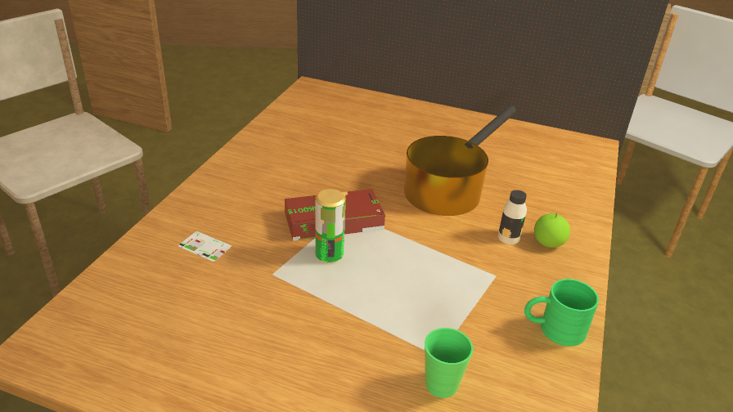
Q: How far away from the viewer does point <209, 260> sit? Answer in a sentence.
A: The distance from the camera to point <209, 260> is 1.17 metres.
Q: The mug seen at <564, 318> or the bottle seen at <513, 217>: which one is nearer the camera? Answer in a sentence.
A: Between the mug seen at <564, 318> and the bottle seen at <513, 217>, the lens is nearest to the mug.
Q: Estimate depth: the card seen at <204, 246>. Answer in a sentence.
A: The distance between the camera and the card seen at <204, 246> comes out to 1.21 metres.
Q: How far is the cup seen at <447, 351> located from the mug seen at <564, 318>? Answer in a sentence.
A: The segment joining the cup seen at <447, 351> and the mug seen at <564, 318> has a length of 0.20 metres.
